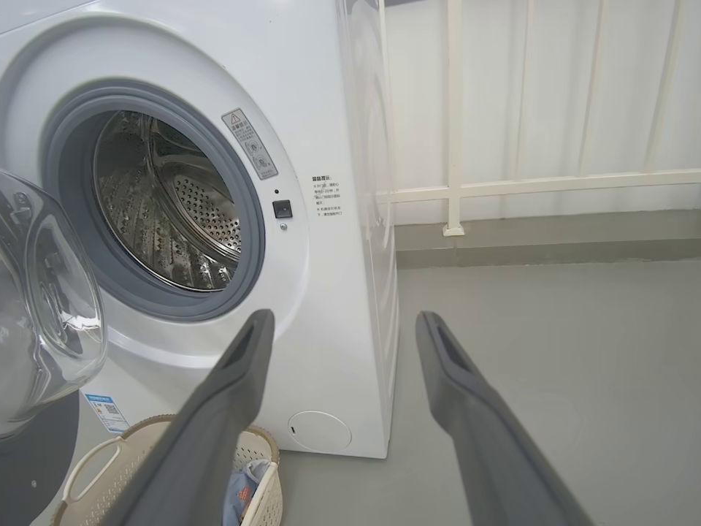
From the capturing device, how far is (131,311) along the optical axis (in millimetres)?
571

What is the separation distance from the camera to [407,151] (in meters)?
1.338

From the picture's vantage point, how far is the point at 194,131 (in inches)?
16.69

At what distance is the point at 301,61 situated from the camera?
1.190 ft

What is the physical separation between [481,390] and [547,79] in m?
1.373

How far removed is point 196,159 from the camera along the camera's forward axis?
80.8 cm

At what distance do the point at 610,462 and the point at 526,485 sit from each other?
0.714 meters

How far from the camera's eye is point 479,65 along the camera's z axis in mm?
1199

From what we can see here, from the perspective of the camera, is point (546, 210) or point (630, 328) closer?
point (630, 328)

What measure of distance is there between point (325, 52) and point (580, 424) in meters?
0.731

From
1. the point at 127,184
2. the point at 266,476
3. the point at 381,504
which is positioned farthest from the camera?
the point at 127,184

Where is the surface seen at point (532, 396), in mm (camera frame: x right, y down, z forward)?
(369, 271, 724)

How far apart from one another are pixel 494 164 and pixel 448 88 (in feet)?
1.002

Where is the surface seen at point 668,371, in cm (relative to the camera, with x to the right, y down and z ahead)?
(65.7, 22.4, 73.7)

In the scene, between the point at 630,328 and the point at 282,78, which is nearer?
the point at 282,78

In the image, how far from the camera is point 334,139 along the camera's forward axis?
1.273ft

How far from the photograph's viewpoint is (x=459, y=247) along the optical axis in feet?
4.195

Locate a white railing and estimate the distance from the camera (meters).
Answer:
(561, 182), 1.255 meters
